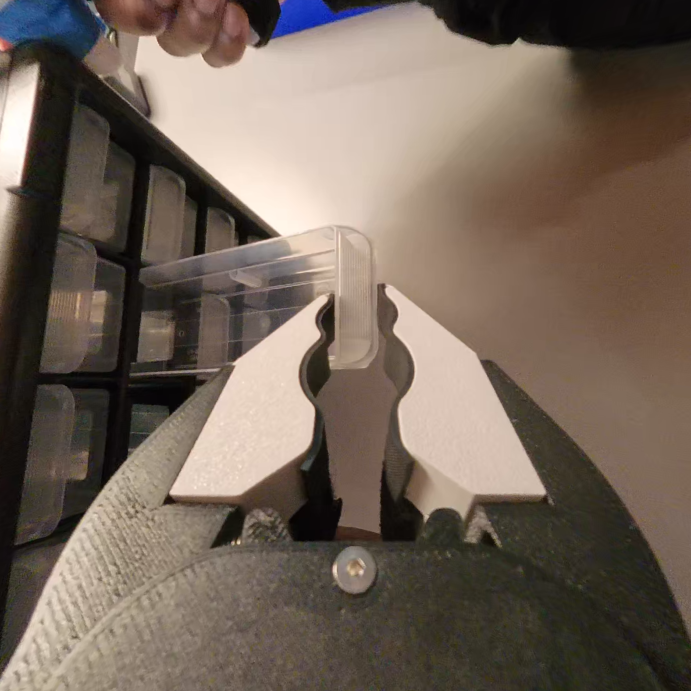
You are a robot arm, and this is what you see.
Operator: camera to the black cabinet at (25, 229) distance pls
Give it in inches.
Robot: 5.0 inches
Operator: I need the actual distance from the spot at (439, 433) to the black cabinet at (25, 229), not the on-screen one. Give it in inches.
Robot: 6.1 inches
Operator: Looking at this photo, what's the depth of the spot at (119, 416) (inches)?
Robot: 6.7 inches
